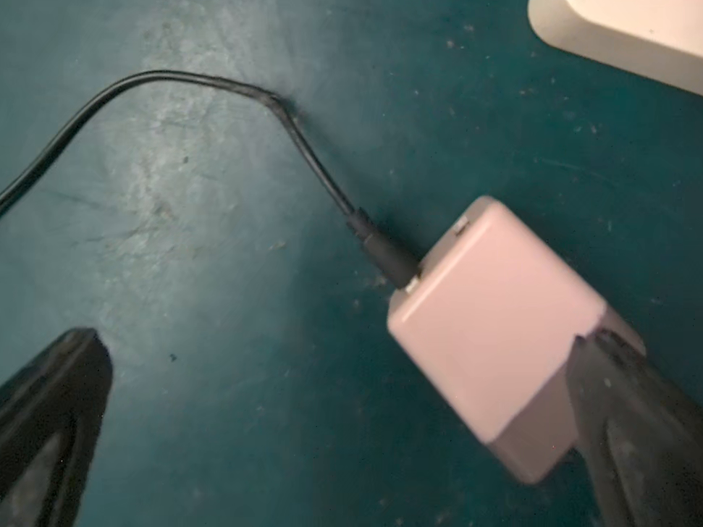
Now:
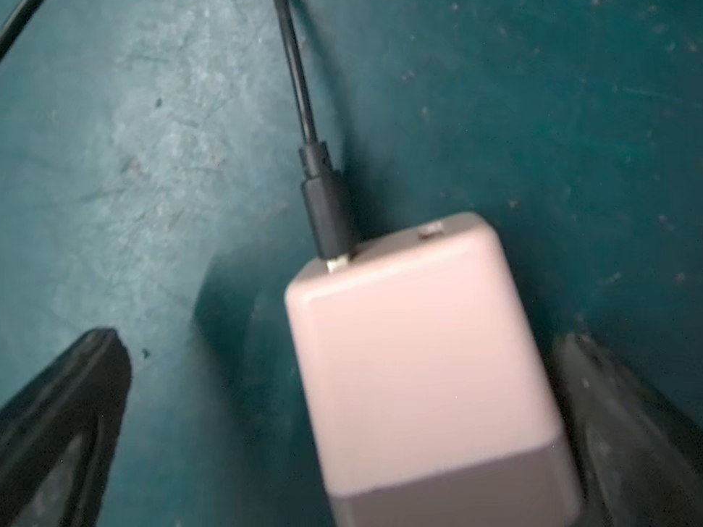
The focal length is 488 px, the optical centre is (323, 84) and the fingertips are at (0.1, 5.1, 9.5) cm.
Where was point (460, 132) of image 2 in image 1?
[418, 191]
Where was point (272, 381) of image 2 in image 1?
[272, 379]
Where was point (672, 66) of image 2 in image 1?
[579, 144]
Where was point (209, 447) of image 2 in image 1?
[221, 431]
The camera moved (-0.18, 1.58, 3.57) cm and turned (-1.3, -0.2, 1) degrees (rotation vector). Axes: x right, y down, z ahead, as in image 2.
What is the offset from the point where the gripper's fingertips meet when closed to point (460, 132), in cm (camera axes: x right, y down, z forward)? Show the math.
In image 1: (418, 191)
Lens distortion: small, but non-square pixels can throw off triangulation
Depth by eye ≈ 11.3 cm
Right of the camera = (x - centre x) · depth / focal length = (460 - 323) · 11.3 / 488 = 3.2 cm
Down from the camera = (y - centre y) · depth / focal length = (132 - 84) · 11.3 / 488 = 1.1 cm
Offset = (right, down, depth) - fingertips = (3.2, 1.1, 11.3) - (0.1, 5.1, 9.5) = (3.1, -4.0, 1.8) cm
If I closed now, would that point be between the fingertips? no
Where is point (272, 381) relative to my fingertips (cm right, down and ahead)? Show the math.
In image 1: (272, 379)
Lens distortion: small, but non-square pixels can throw off triangulation
Depth by eye ≈ 11.2 cm
Right of the camera ≈ -1.2 cm
Down from the camera ≈ 6.4 cm
Offset = (right, down, depth) - fingertips = (-1.2, 6.4, 11.2) - (0.1, 5.1, 9.5) = (-1.3, 1.3, 1.7) cm
If I closed now, would that point be between the fingertips? no
